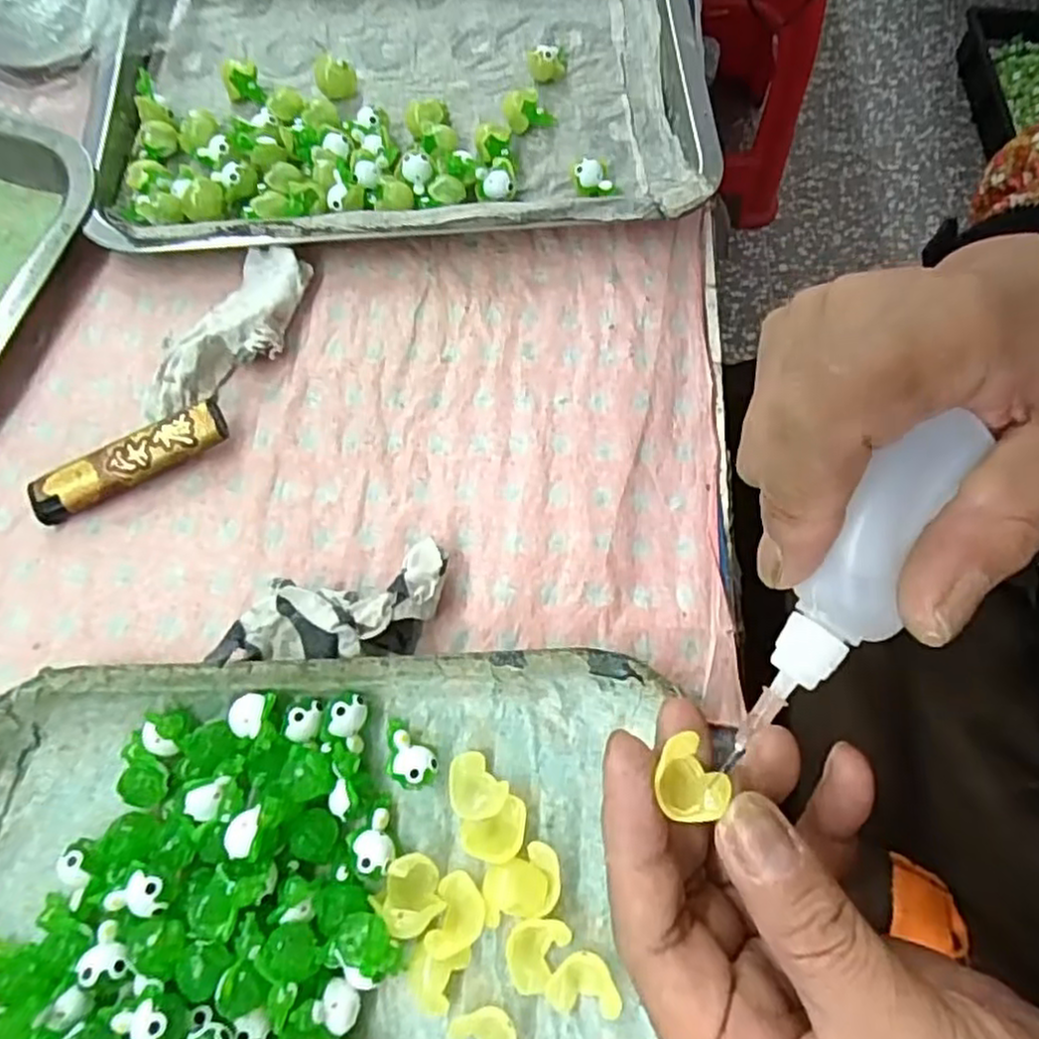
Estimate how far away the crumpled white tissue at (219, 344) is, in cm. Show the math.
Edge pixels: (297, 255), (147, 421)
True span ≈ 10.1 cm
Span in pixels = √((297 - 147)² + (421 - 255)²) = 224 px
Focal length ≈ 710 px
Depth = focal length × true span / span in pixels = 710 × 10.1 / 224 = 32.0 cm
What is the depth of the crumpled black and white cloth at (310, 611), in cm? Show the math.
Edge pixels: (204, 659), (441, 594)
True span ≈ 9.4 cm
Span in pixels = √((441 - 204)² + (659 - 594)²) = 246 px
Depth = focal length × true span / span in pixels = 710 × 9.4 / 246 = 27.1 cm
